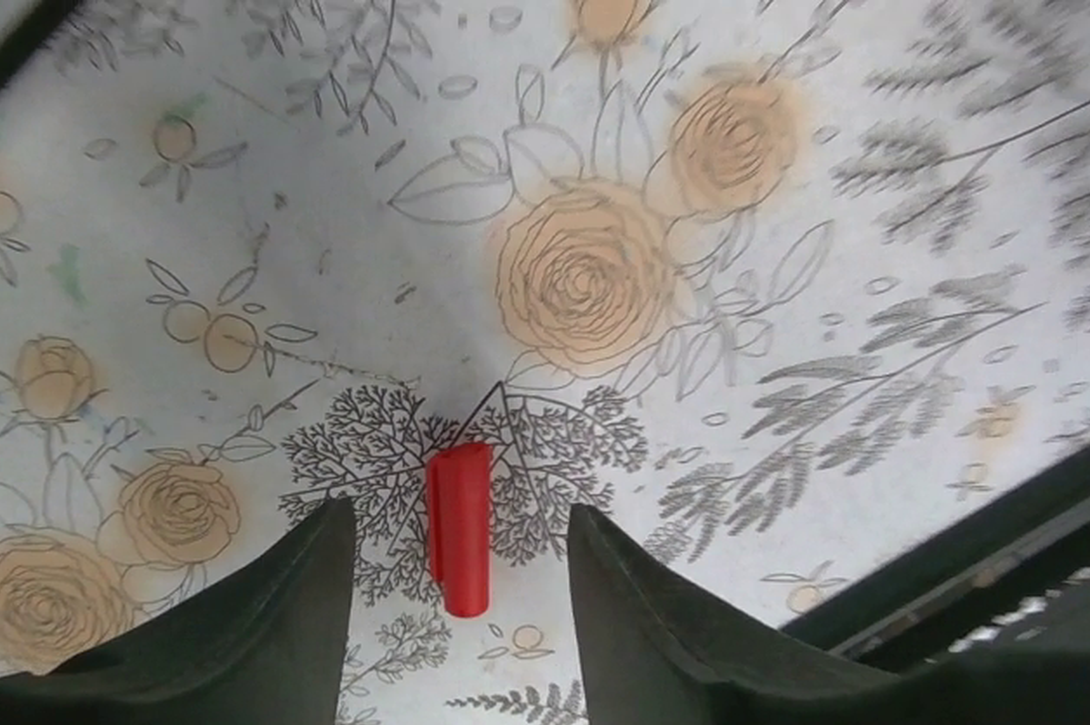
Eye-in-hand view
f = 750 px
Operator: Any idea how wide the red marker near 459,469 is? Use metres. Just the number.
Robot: 0.014
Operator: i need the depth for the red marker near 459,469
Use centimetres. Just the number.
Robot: 16.6
